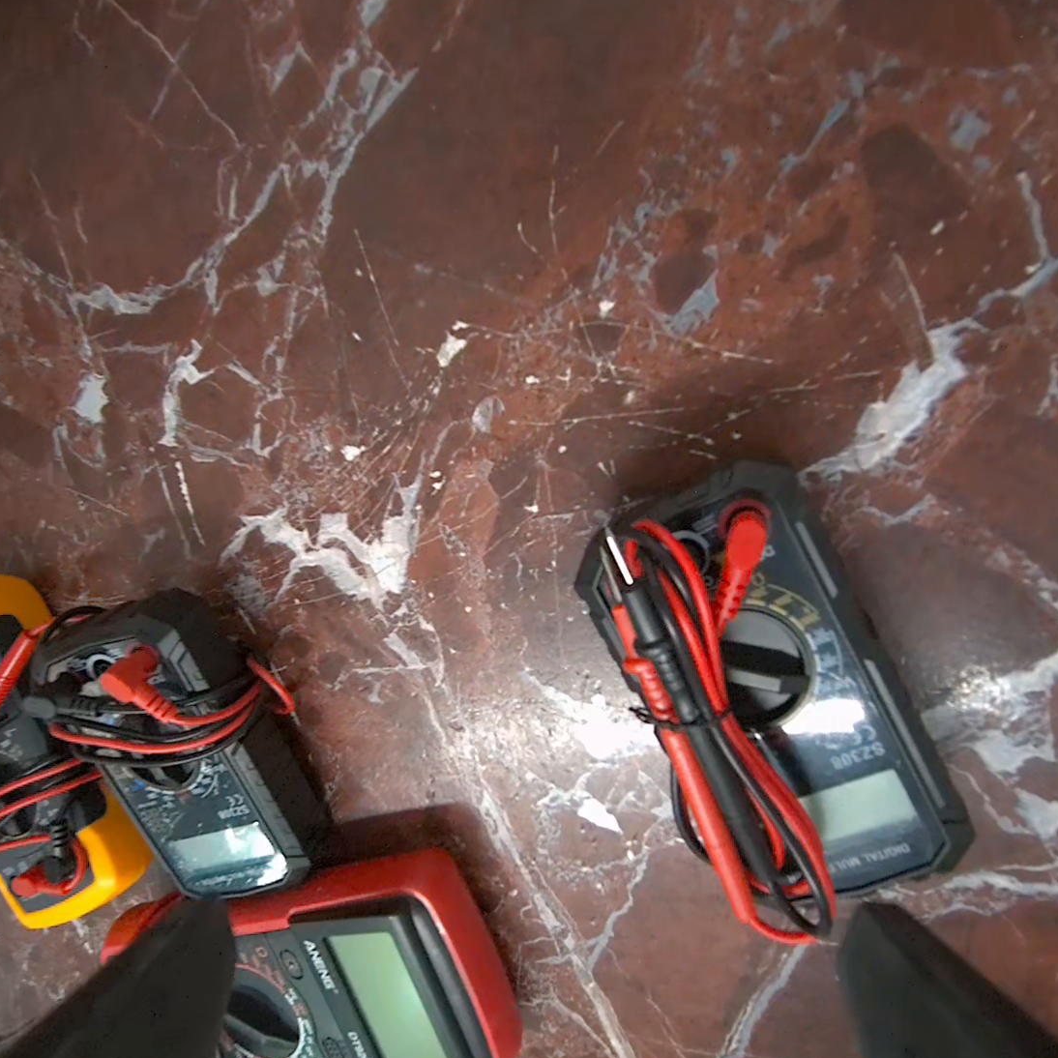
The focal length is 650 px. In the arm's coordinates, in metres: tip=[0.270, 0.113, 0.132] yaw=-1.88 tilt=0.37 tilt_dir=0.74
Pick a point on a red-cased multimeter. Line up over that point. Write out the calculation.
Red-cased multimeter: at (368, 990)
Spot straight below the gripper: (634, 677)
Error right in the picture ≈ -0.099 m
Error up in the picture ≈ -0.146 m
Picture right, in the arm's axes = (cos(yaw), sin(yaw)) = (cos(-1.88), sin(-1.88)) = (-0.304, -0.953)
Picture up, in the arm's axes = (-sin(yaw), cos(yaw)) = (0.953, -0.304)
Move = error right · picture right + error up · picture up = -0.099 · (-0.304, -0.953) + (-0.146) · (0.953, -0.304) = (-0.109, 0.139) m
Target = tip + move = (0.270, 0.113) + (-0.109, 0.139) = (0.161, 0.252) m
Length of the move = √((-0.109)² + 0.139²) = 0.177 m
Lined up before the move (within 0.02 m)? 0.177 ≥ 0.02, so no
